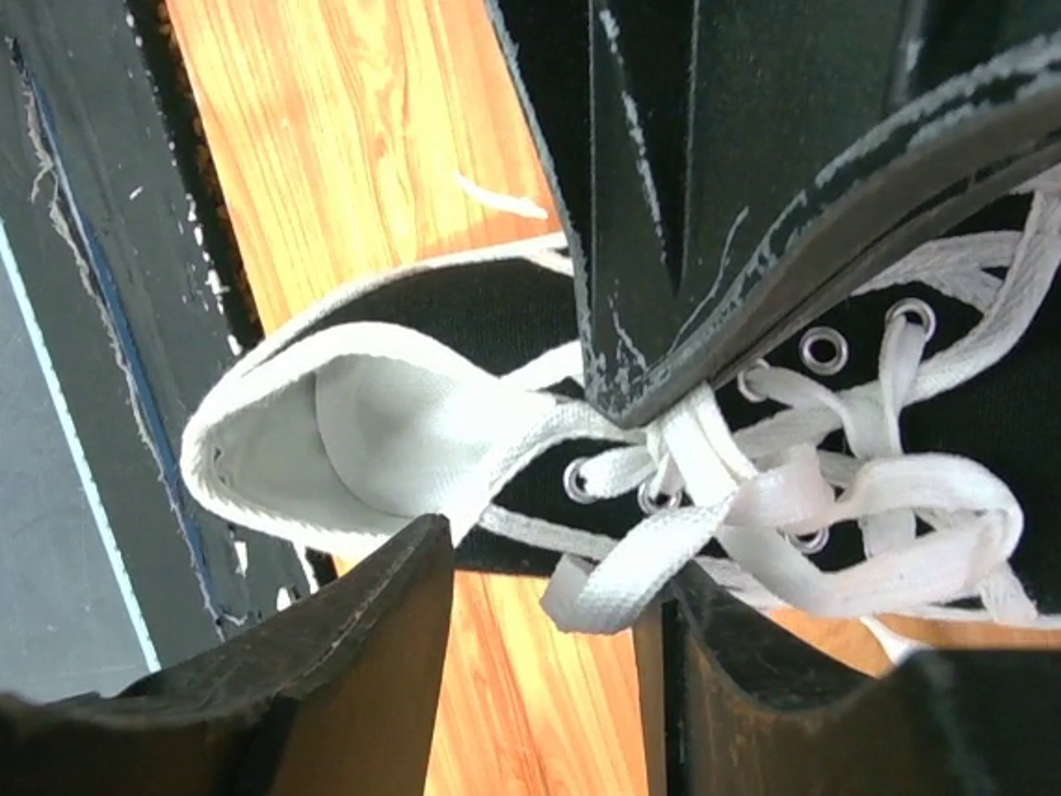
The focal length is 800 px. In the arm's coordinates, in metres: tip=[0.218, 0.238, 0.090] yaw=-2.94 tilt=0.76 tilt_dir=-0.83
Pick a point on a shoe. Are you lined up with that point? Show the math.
Shoe: at (1045, 445)
Where the gripper would land if lowered vertically: (559, 524)
Offset right in the image ≈ 0.083 m
Offset up in the image ≈ 0.019 m
Image right, in the arm's axes = (cos(yaw), sin(yaw)) = (cos(-2.94), sin(-2.94)) = (-0.980, -0.200)
Image up, in the arm's axes = (-sin(yaw), cos(yaw)) = (0.200, -0.980)
Move = offset right × image right + offset up × image up = 0.083 × (-0.980, -0.200) + 0.019 × (0.200, -0.980) = (-0.078, -0.035) m
Goal = tip + move = (0.218, 0.238) + (-0.078, -0.035) = (0.140, 0.203) m
Length of the move = √((-0.078)² + (-0.035)²) = 0.085 m
Lined up (within 0.02 m)? 0.085 ≥ 0.02, so no
